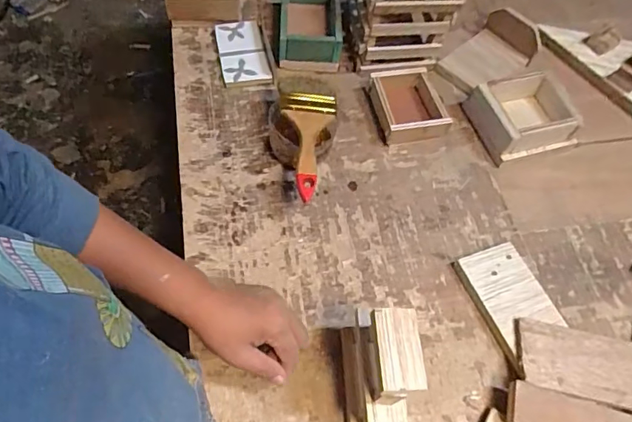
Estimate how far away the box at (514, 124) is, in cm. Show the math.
Opposite edges: (474, 130), (572, 104)
Physical span across the line of sight ≈ 14.1 cm
Span in pixels = √((572 − 474)² + (130 − 104)²) = 101 px
Focal length ≈ 480 px
Distance = focal length × physical span / span in pixels = 480 × 14.1 / 101 = 67.0 cm
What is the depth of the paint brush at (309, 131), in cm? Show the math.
Opposite edges: (306, 89), (306, 203)
Physical span across the line of sight ≈ 14.1 cm
Span in pixels = 203 − 89 = 114 px
Distance = focal length × physical span / span in pixels = 480 × 14.1 / 114 = 59.4 cm
